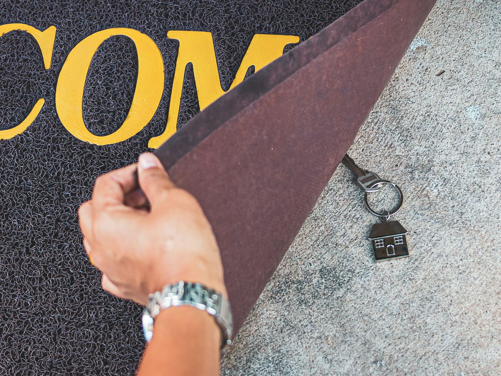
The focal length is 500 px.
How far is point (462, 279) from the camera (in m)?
0.387
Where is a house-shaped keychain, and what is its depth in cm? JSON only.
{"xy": [388, 240], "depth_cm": 39.5}
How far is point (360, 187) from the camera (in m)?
0.416
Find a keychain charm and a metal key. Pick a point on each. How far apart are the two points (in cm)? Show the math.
Keychain charm: at (387, 228), depth ≈ 39.7 cm
Metal key: at (364, 176), depth ≈ 40.8 cm
Difference across the image ≈ 4.5 cm
Depth difference = 40.8 - 39.7 = 1.1 cm
Total distance = √(difference across the image² + depth difference²) = √(4.5² + 1.1²) = 4.6 cm
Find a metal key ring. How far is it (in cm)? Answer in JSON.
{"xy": [384, 212], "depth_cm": 40.4}
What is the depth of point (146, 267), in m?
0.250
